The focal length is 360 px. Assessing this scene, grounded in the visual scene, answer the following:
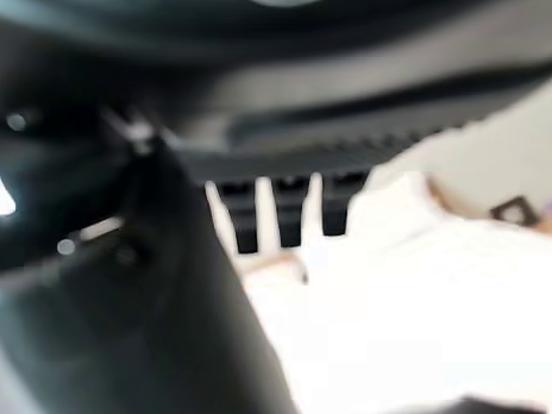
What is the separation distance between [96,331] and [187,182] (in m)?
0.03

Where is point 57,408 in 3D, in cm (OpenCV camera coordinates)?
(-4.0, 3.7, 6.8)

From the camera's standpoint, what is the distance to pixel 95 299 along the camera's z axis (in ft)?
0.20

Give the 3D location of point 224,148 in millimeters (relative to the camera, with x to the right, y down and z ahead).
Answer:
(-9, -10, 61)

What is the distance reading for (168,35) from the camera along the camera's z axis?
4.6 cm

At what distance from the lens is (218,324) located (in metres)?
0.07

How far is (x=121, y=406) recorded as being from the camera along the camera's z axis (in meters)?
0.07

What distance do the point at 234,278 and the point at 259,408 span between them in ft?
0.10

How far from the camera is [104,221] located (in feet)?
0.21

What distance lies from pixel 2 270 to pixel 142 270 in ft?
0.07

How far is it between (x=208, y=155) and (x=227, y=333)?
0.119 feet

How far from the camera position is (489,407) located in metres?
0.18

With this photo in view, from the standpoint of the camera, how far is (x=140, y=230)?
6.4cm

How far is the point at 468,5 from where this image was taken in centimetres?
4.4

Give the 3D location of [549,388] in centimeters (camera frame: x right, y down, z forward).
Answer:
(16.2, 10.8, 20.8)

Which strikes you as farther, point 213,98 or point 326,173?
point 326,173

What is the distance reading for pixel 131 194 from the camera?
0.211 feet

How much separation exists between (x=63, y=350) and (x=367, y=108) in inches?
2.55

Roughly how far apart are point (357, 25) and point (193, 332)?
0.06 meters
